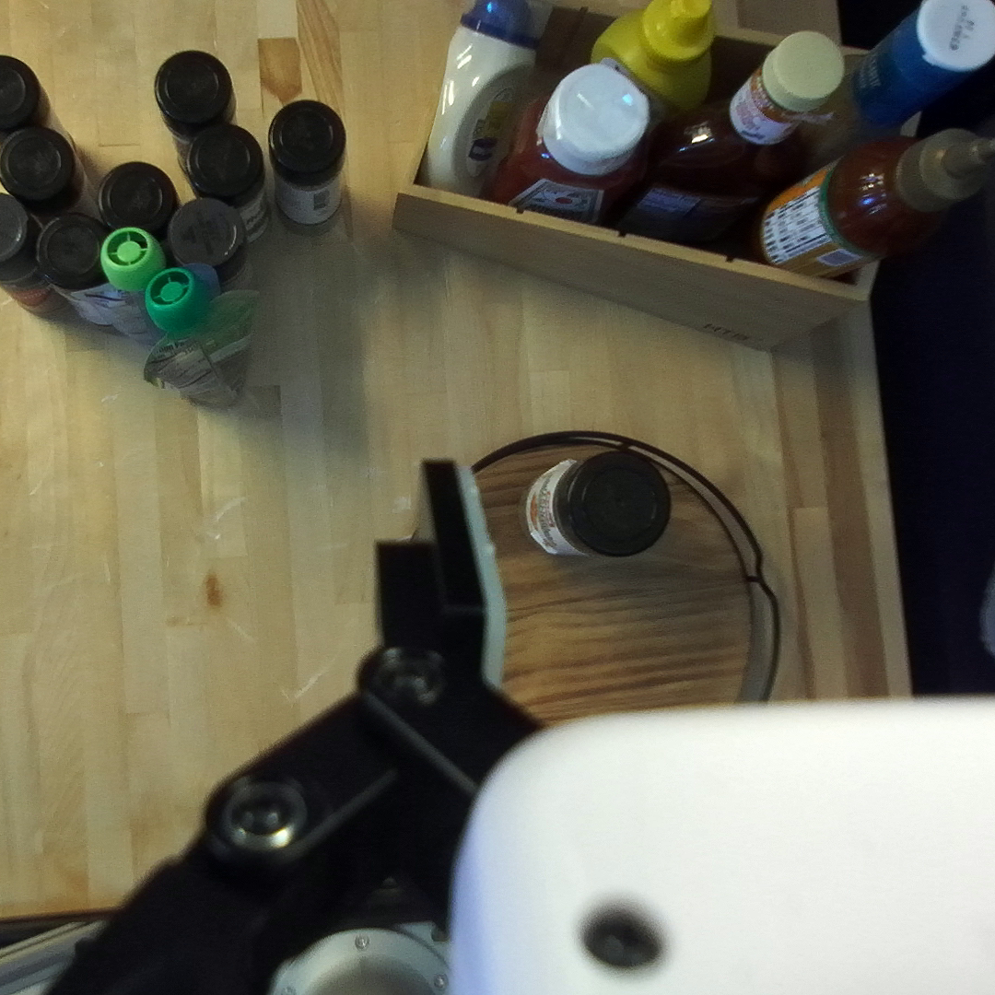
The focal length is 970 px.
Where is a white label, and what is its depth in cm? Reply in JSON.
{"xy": [568, 202], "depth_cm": 57.7}
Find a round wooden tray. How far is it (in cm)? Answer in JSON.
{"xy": [630, 626], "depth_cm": 62.0}
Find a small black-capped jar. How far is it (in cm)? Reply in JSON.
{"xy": [4, 98], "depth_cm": 55.0}
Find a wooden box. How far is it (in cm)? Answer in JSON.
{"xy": [710, 291], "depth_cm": 58.9}
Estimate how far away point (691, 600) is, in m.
0.625
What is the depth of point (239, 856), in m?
0.091
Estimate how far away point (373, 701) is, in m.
0.103
